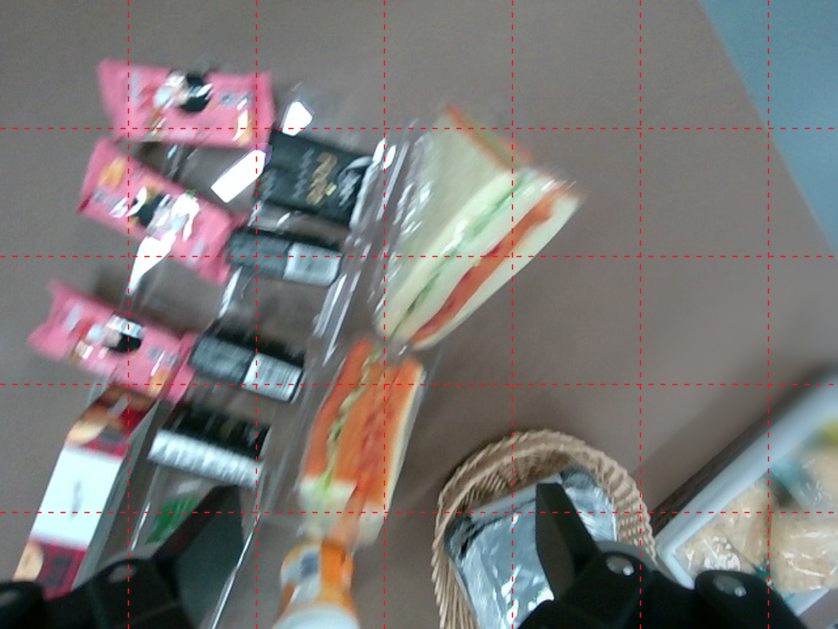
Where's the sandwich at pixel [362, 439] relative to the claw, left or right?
left
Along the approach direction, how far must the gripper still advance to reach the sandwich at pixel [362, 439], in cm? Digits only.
10.8
